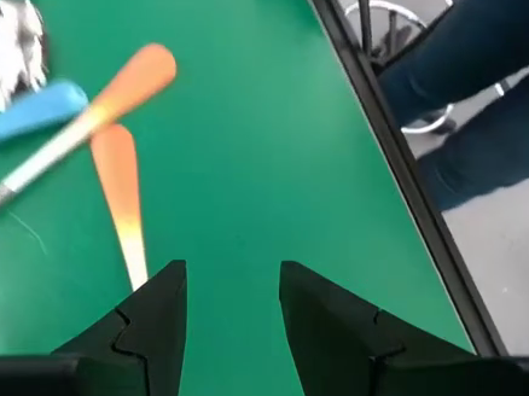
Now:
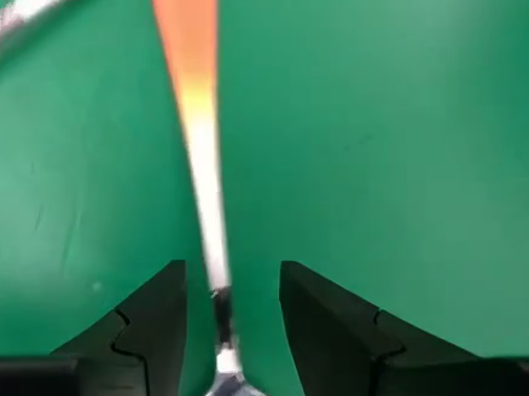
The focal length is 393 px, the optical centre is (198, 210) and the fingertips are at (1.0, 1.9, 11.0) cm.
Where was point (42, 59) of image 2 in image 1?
[22, 216]
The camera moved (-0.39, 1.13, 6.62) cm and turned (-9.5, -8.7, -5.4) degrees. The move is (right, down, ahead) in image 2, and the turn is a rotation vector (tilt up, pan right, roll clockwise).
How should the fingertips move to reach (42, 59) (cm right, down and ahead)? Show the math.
Same point in image 1: (22, 216)
Lens distortion: small
Without the rotation = (22, 216) rotated by (9.5, 8.7, 5.4) degrees = (91, 138)
Parallax in y = 138 - 59 = 79 px
Pixels from centre = 138 - 210 = -72 px
Depth = (focal length * move down - pixels from centre * move ahead) / parallax = (393 * 1.13 - (-72) * 6.62) / 79 = (444.09 - (-476.64)) / 79 = 920.73 / 79 = 11.7 cm
Right of the camera = (x - centre x) * depth / focal length = (42 - 198) * 11.7 / 393 = -4.6 cm
Down from the camera = (y - centre y) * depth / focal length = (59 - 210) * 11.7 / 393 = -4.5 cm
Offset = (right, down, depth) - fingertips = (-4.6, -4.5, 11.7) - (1.0, 1.9, 11.0) = (-5.6, -6.4, 0.7) cm
If I closed now, would that point be between the fingertips? no
